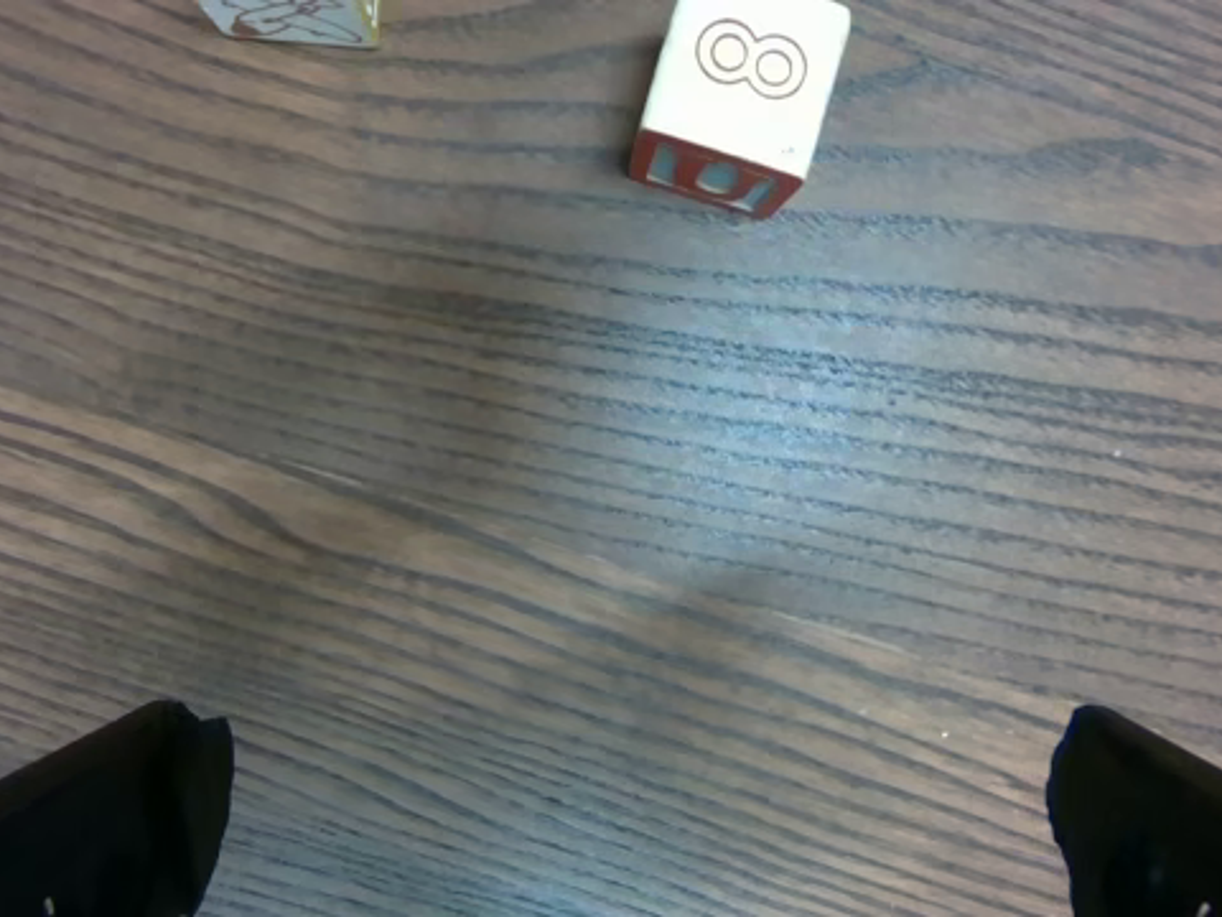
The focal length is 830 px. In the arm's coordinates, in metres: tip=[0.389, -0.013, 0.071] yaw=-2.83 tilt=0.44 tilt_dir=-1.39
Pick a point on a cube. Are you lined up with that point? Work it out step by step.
Cube: at (749, 59)
Going straight down, the gripper lands at: (581, 617)
Error right in the picture ~ 0.027 m
Error up in the picture ~ 0.101 m
Picture right, in the arm's axes = (cos(yaw), sin(yaw)) = (cos(-2.83), sin(-2.83)) = (-0.952, -0.307)
Picture up, in the arm's axes = (-sin(yaw), cos(yaw)) = (0.307, -0.952)
Move = error right * picture right + error up * picture up = 0.027 * (-0.952, -0.307) + 0.101 * (0.307, -0.952) = (0.005, -0.104) m
Target = tip + move = (0.389, -0.013) + (0.005, -0.104) = (0.394, -0.117) m
Distance to move = sqrt(0.005**2 + (-0.104)**2) = 0.104 m
Lined up (within 0.02 m)? 0.104 >= 0.02, so no
